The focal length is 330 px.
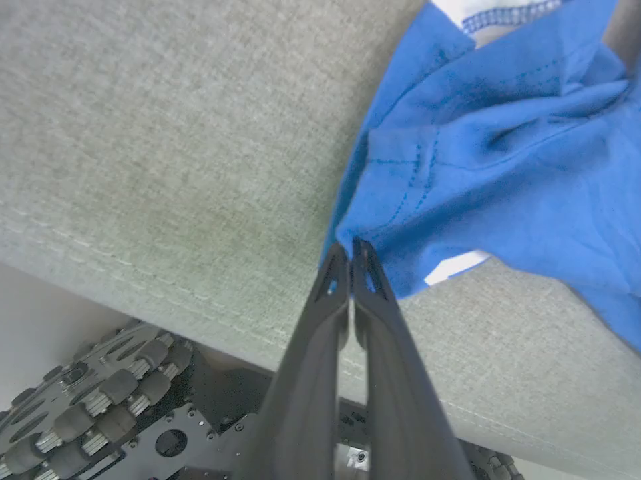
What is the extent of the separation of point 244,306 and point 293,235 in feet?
0.116

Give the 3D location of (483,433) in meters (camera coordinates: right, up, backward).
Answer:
(0.091, -0.109, -0.179)

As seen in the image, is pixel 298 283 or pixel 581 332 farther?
pixel 581 332

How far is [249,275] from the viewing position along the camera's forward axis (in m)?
0.132

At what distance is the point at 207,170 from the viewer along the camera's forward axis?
0.386 feet

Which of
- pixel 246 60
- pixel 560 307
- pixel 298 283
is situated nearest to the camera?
pixel 246 60

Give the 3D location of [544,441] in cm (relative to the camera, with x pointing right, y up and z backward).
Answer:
(13.8, -12.6, -19.4)

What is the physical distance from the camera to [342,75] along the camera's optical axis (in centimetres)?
11.6

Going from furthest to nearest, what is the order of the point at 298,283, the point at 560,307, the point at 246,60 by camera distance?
1. the point at 560,307
2. the point at 298,283
3. the point at 246,60

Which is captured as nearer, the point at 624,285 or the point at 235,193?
the point at 235,193

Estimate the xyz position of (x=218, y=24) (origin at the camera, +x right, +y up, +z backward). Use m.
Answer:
(-0.033, 0.070, -0.104)

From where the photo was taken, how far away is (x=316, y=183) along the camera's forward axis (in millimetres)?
126

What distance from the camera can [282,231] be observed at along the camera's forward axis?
12.9 cm

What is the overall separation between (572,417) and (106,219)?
269mm

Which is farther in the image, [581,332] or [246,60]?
[581,332]

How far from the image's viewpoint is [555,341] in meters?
0.171

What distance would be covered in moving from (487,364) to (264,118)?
0.534 ft

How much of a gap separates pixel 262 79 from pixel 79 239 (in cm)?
8.2

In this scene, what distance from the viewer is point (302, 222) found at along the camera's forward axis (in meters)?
0.129

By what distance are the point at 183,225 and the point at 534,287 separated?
166 millimetres

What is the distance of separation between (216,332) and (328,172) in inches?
3.09

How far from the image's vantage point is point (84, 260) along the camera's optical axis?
4.53 inches

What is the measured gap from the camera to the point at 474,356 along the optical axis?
0.166m
